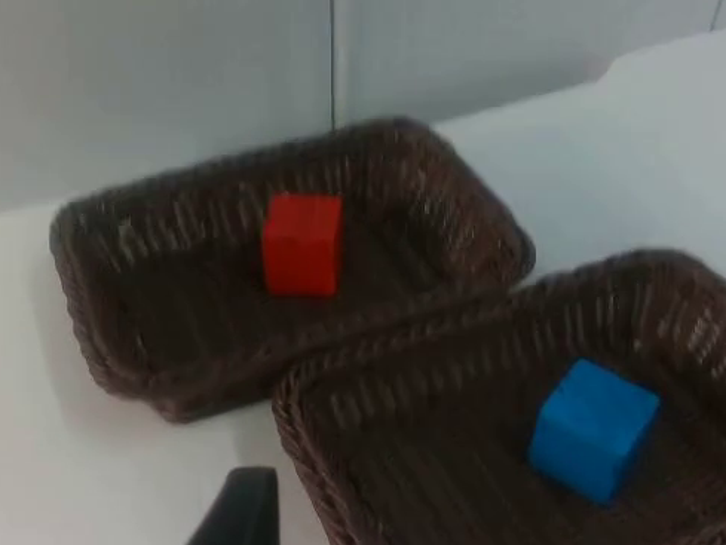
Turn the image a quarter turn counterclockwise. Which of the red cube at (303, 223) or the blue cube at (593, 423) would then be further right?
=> the blue cube
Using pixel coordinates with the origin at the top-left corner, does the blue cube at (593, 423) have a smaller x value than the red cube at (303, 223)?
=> no
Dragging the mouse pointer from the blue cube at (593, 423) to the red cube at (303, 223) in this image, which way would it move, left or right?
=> left
